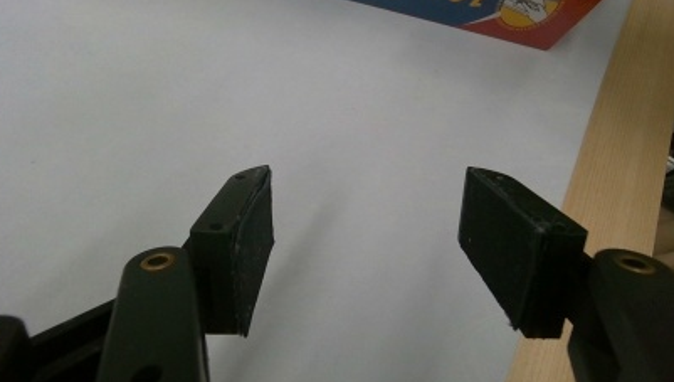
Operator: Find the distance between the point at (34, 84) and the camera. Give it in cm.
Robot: Approx. 15.9 centimeters
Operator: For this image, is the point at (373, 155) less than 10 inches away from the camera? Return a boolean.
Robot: True
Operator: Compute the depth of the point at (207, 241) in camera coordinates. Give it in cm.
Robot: Approx. 7.1 centimeters
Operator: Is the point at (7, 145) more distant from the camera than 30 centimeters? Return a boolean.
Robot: False
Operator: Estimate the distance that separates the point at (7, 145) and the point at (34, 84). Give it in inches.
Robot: Approx. 1.2 inches
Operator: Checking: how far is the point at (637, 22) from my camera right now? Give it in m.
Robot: Approx. 0.311 meters
